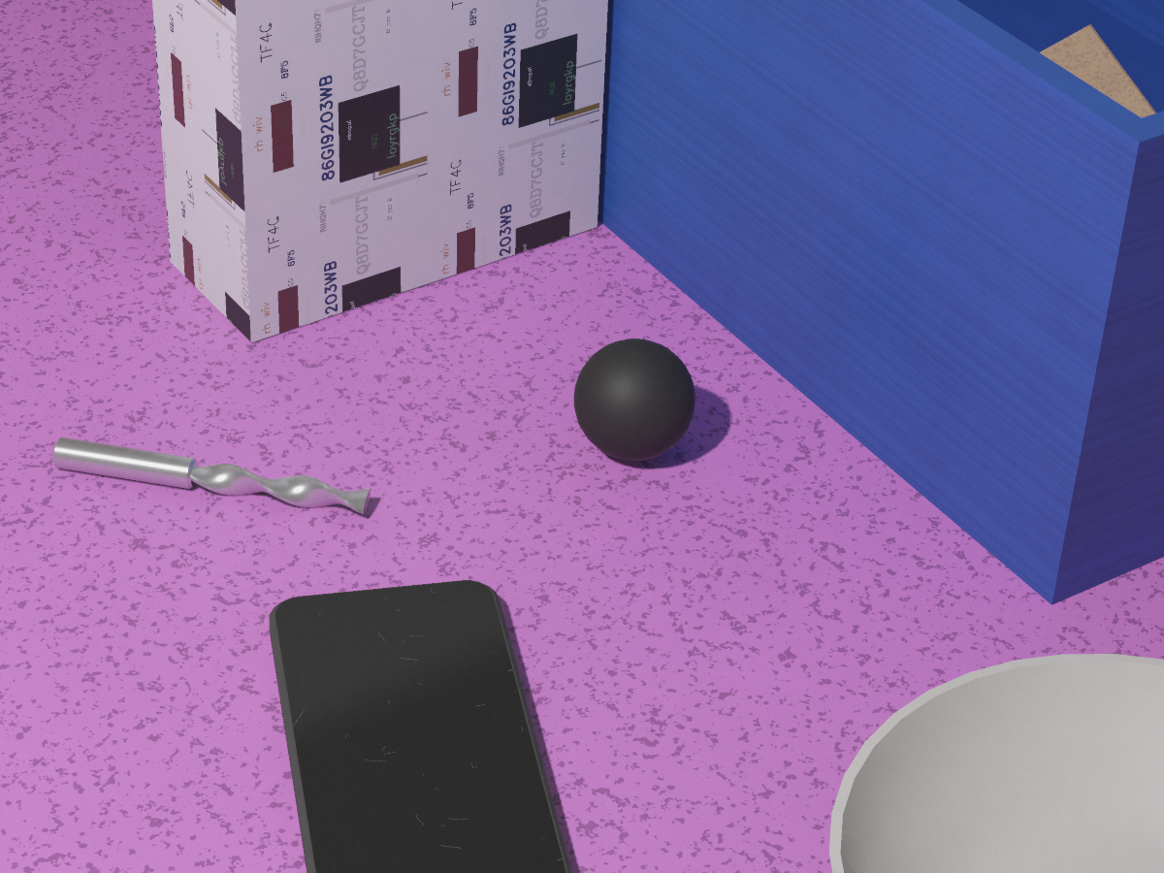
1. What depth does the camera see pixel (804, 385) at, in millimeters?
918
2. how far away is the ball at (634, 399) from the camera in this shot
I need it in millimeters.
858
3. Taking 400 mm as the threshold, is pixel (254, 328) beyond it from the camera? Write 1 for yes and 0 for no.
1
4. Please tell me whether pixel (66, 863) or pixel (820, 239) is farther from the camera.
pixel (820, 239)
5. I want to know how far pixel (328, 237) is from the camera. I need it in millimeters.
927
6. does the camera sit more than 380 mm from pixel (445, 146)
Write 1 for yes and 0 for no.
1
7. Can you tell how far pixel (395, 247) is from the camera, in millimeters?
948
